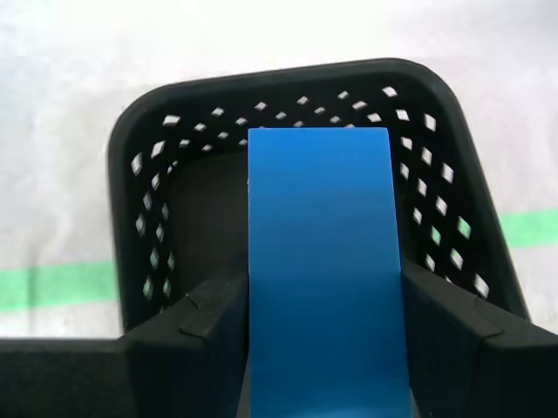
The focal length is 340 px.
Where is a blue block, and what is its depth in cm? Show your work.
Position in the image: (328, 350)
Edges: (250, 274), (399, 272)
Apparent size = sqrt((399 - 250)**2 + (274 - 272)**2) = 149 px
Actual size ~ 3.9 cm
Distance = focal length * actual size / apparent size = 340 * 3.9 / 149 = 8.9 cm
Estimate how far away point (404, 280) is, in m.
0.086
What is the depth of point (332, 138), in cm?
9.5
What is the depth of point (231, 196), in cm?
17.7
